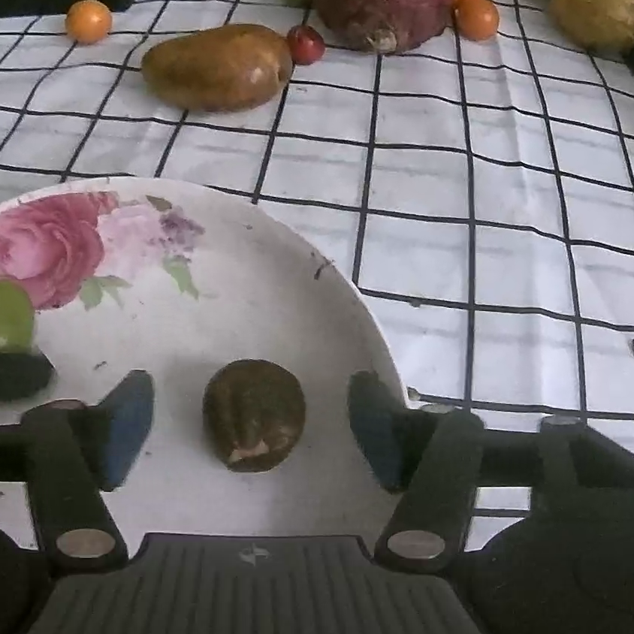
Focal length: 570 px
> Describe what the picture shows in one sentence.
A gripper reaches over a dark brown, roundish item on a white floral plate, with various fruits or vegetables lying on a white tablecloth with black grid lines behind it.
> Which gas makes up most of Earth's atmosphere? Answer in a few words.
Nitrogen gas
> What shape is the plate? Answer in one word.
Round
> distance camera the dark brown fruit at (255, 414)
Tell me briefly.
6.4 inches.
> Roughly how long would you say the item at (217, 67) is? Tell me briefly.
About 2.8 inches, I think.
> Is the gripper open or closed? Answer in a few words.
It is open.
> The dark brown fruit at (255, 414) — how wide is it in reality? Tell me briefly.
Best guess: 1.2 inches.
